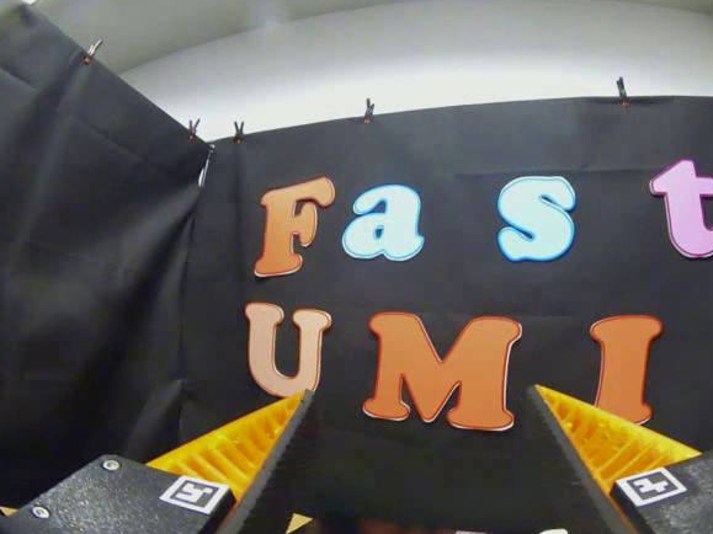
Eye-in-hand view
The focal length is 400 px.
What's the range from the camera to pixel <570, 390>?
Roughly 676 millimetres
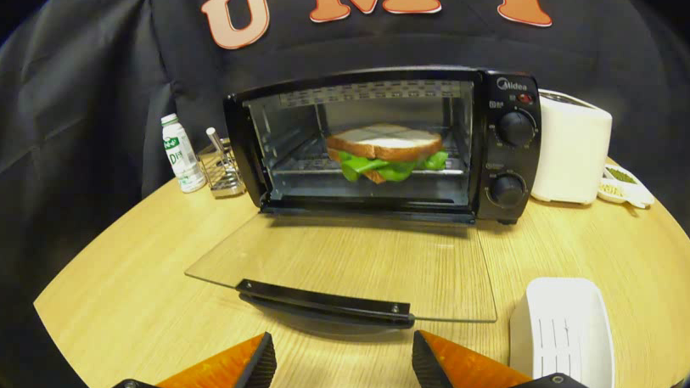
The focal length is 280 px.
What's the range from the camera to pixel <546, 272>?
Roughly 208 millimetres
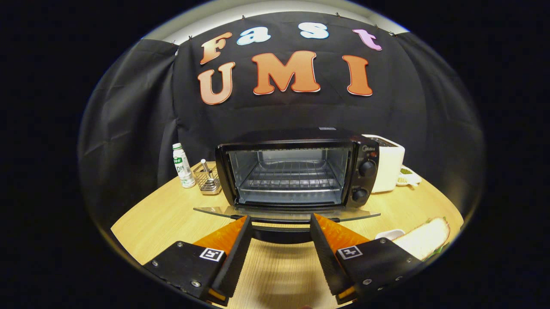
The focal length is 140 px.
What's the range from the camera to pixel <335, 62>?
Roughly 497 millimetres
